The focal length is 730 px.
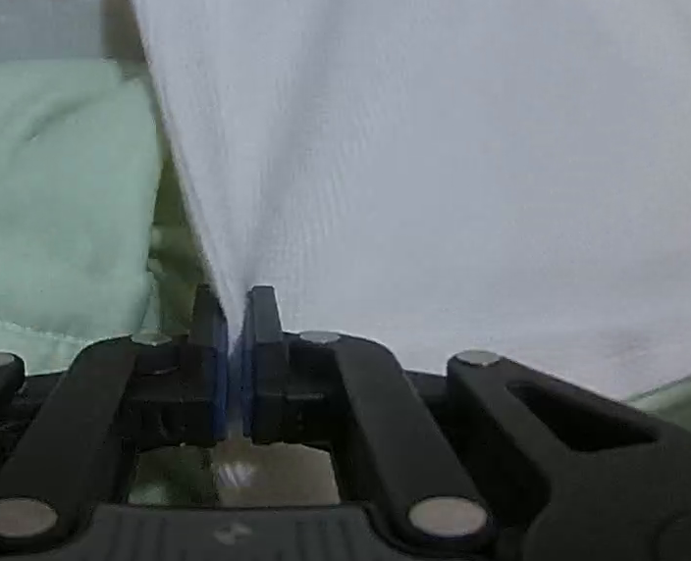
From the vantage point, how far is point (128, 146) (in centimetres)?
20.0

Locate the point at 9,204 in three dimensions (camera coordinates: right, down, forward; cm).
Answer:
(-8.9, -1.8, 18.0)

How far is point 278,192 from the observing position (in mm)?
202

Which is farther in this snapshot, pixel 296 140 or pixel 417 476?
pixel 296 140

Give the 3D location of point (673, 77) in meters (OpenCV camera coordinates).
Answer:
(0.169, -0.093, 0.335)

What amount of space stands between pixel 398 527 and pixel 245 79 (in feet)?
0.55

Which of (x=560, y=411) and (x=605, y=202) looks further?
(x=605, y=202)

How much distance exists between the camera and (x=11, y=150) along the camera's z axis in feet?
0.61

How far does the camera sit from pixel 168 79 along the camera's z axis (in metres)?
0.20

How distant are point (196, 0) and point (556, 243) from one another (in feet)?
0.50

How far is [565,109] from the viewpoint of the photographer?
287 mm

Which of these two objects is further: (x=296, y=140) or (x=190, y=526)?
(x=296, y=140)

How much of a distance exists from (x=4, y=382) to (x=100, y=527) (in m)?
0.03

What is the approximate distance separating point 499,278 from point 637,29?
174 mm

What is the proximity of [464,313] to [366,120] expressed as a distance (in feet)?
0.23

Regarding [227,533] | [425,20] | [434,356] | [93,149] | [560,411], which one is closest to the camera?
[227,533]

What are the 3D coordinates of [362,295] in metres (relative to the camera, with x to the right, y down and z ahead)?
(0.005, 0.004, 0.212)

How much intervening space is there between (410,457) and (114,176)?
14.5 centimetres

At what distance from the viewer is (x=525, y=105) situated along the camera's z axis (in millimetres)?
275

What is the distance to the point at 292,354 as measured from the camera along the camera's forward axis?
0.362ft

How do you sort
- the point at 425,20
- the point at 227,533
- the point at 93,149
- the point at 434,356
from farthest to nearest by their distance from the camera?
the point at 425,20 > the point at 434,356 > the point at 93,149 > the point at 227,533

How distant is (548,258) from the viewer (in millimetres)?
257

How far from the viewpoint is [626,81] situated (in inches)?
12.30
